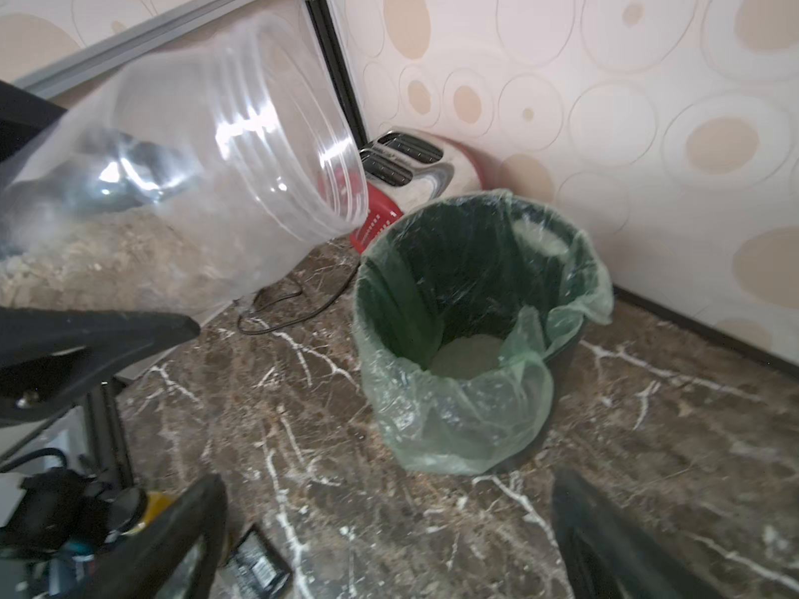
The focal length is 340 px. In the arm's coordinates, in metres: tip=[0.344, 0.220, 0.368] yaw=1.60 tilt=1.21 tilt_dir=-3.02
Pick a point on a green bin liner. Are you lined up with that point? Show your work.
Green bin liner: pixel (484, 263)
Where the gripper would land if lowered straight down: (471, 588)
Gap right in the image ~ 0.067 m
Gap up in the image ~ 0.265 m
Image right, in the arm's axes = (cos(yaw), sin(yaw)) = (cos(1.60), sin(1.60)) = (-0.029, 1.000)
Image up, in the arm's axes = (-sin(yaw), cos(yaw)) = (-1.000, -0.029)
Move = gap right * image right + gap up * image up = 0.067 * (-0.029, 1.000) + 0.265 * (-1.000, -0.029) = (-0.267, 0.059) m
Goal = tip + move = (0.344, 0.220) + (-0.267, 0.059) = (0.077, 0.279) m
Length of the move = sqrt((-0.267)**2 + 0.059**2) = 0.273 m
Lined up (within 0.02 m)? 0.273 >= 0.02, so no
